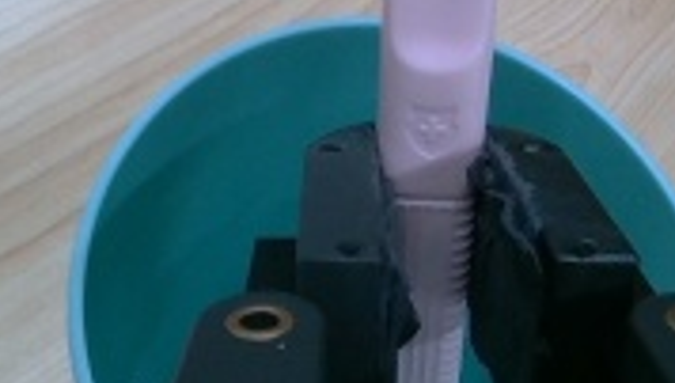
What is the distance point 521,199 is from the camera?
0.289 feet

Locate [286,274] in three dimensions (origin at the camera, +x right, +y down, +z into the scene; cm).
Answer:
(-0.5, 0.9, 8.8)

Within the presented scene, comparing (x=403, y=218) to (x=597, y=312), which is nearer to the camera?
(x=597, y=312)

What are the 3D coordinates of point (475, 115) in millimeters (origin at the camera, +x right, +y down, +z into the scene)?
(17, -9, 100)

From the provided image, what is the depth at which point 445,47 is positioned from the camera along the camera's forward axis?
9.8cm

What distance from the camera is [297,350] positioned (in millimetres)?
69

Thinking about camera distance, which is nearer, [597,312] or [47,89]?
[597,312]

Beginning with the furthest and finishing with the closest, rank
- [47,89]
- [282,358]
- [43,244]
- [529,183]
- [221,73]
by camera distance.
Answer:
[47,89] > [43,244] > [221,73] > [529,183] > [282,358]

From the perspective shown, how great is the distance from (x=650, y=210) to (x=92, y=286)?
0.08m

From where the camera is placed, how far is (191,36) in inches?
9.68

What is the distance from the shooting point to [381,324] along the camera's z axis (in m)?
0.08

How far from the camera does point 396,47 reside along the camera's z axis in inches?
3.89

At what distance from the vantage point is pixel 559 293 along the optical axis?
0.08 meters

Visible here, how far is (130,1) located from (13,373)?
0.12 metres

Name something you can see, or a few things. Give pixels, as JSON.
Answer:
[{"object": "teal cup", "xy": [168, 225]}]

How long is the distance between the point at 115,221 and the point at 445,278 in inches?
1.64

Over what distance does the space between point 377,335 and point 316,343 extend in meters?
0.01

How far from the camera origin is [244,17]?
0.25 m
